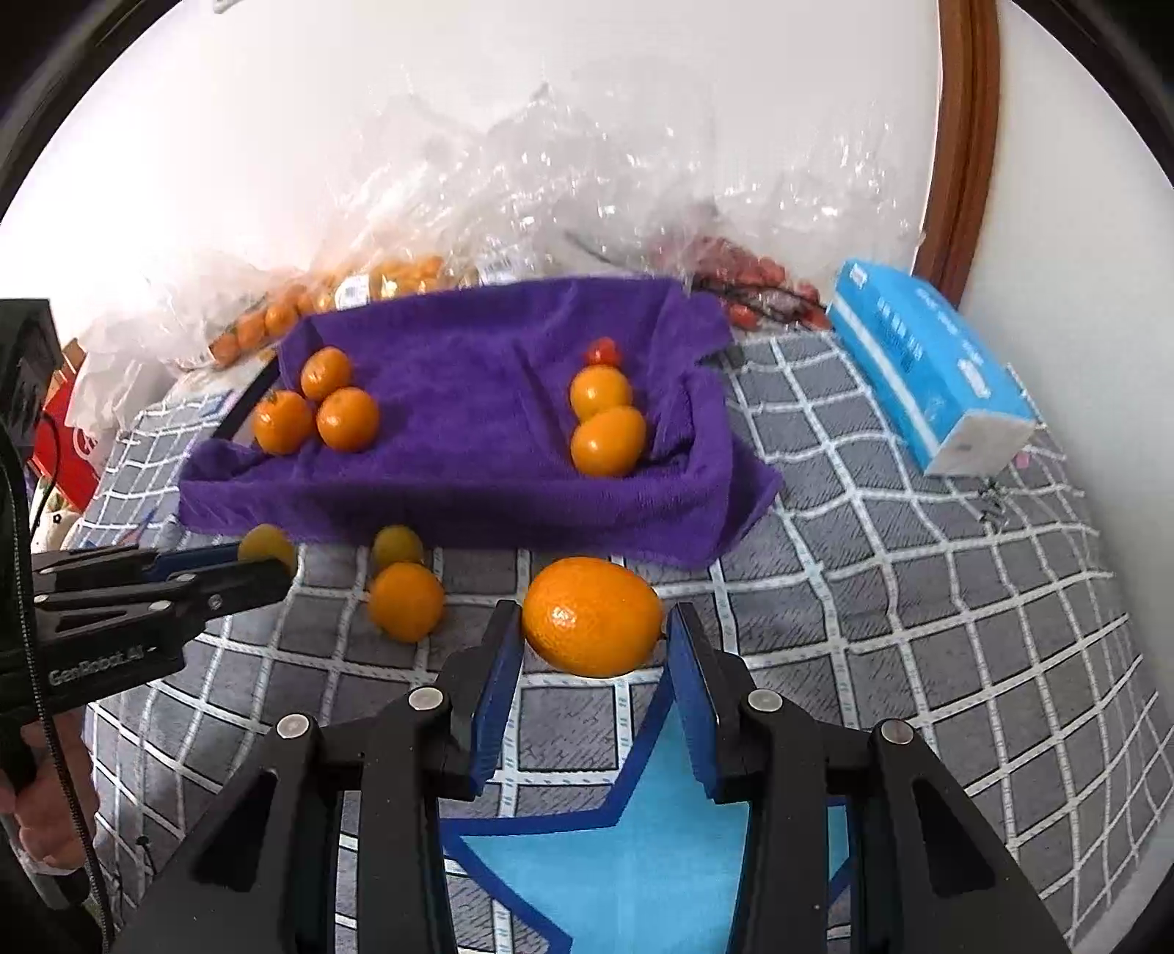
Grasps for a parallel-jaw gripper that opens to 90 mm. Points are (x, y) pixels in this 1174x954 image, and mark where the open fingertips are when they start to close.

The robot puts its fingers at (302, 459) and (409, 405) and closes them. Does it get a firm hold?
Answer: Yes

